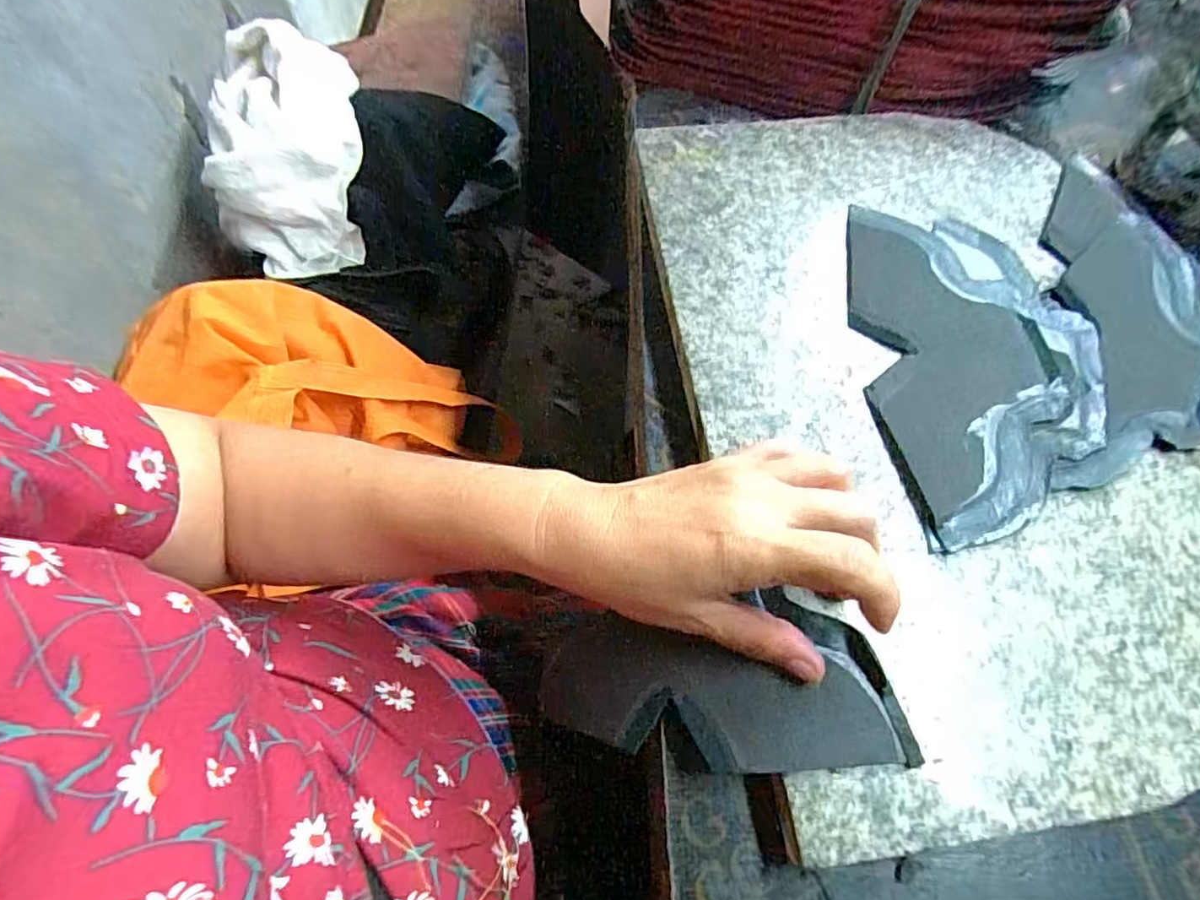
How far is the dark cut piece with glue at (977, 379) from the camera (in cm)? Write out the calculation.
Edge pixels: (953, 221), (953, 552)
Actual size ~ 17.3 cm
Apparent size = 552 - 221 = 331 px
Focal length ~ 590 px
Distance from the camera = focal length * actual size / apparent size = 590 * 17.3 / 331 = 30.8 cm
